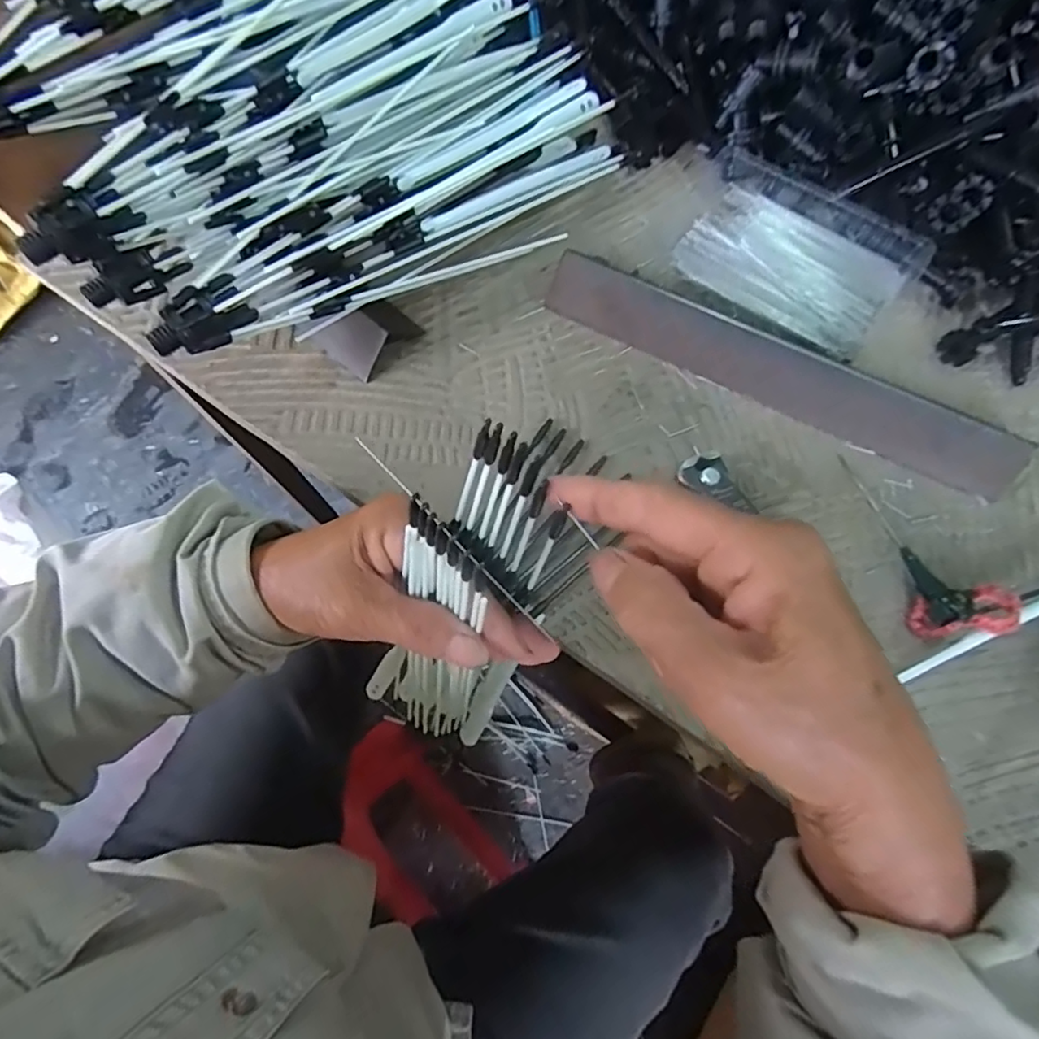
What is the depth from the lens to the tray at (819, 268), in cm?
37.9
